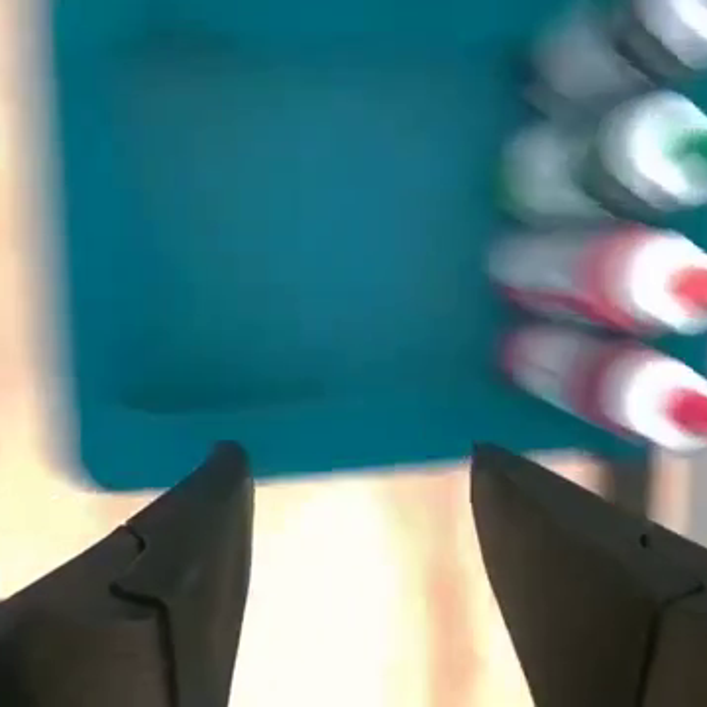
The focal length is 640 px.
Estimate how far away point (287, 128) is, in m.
0.273
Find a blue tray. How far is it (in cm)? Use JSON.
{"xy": [285, 128], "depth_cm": 27.3}
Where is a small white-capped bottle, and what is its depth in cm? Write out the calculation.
Location: (603, 380)
Opposite edges: (613, 431), (647, 348)
Size in pixels = √((647 - 613)² + (431 - 348)²) = 90 px
Real size ≈ 3.3 cm
Depth = focal length · real size / size in pixels = 640 · 3.3 / 90 = 23.5 cm
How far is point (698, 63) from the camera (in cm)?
20.8
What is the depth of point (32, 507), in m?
0.282
